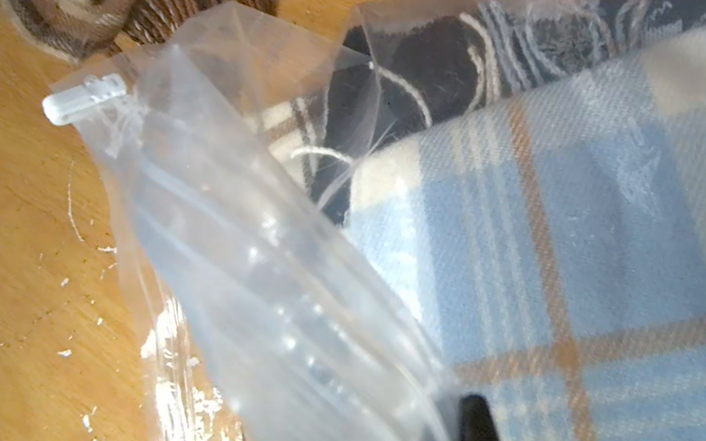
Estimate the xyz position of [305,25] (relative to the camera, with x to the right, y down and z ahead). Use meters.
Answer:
(-0.033, -0.130, 0.363)

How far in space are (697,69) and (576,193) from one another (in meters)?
0.058

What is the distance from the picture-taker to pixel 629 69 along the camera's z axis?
16.9 cm

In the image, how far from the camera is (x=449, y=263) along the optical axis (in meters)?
0.192

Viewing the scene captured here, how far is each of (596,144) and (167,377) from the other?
0.969ft

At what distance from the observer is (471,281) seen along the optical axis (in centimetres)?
18.8

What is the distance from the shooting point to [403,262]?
0.200 meters

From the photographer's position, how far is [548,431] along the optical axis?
0.576 ft

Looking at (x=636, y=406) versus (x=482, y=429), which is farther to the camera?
(x=636, y=406)

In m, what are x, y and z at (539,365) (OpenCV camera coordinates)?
(0.064, 0.045, 0.177)

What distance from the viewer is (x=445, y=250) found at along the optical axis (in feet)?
0.632

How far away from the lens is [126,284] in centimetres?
39.0

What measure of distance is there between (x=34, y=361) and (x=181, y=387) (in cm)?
12.6

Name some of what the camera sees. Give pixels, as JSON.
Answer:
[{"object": "vacuum bag", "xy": [252, 282]}]

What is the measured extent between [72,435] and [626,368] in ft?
1.153

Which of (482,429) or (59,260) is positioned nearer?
(482,429)

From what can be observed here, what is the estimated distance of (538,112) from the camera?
0.183 m
